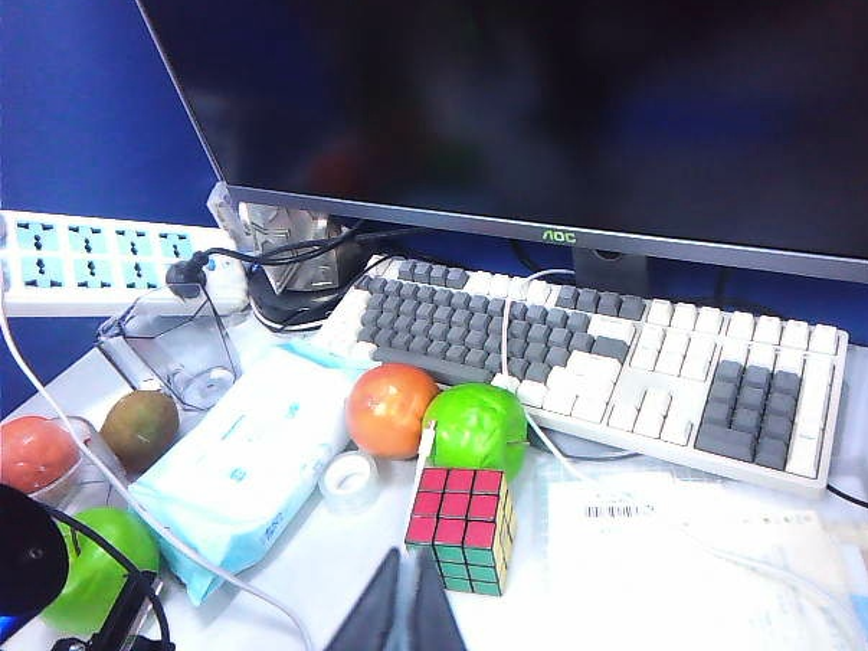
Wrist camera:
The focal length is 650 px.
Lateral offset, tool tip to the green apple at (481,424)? right: 1.2 centimetres
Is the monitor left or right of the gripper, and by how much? right: 13.2 centimetres
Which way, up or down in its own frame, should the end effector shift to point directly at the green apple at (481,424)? down
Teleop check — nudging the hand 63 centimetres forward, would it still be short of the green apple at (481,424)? no
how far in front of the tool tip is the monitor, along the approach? 28.5 centimetres
